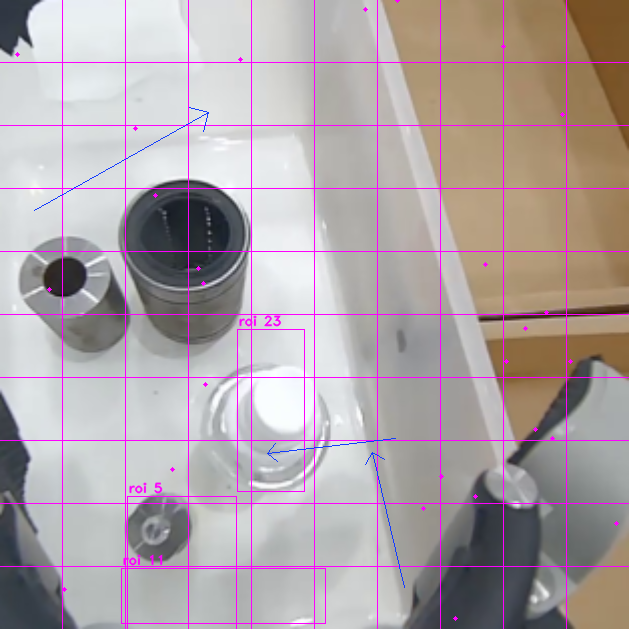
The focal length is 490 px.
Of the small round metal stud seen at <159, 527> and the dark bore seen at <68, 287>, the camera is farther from the dark bore.
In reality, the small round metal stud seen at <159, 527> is 1.0 in wide.
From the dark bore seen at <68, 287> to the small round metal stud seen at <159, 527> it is 4.3 in.
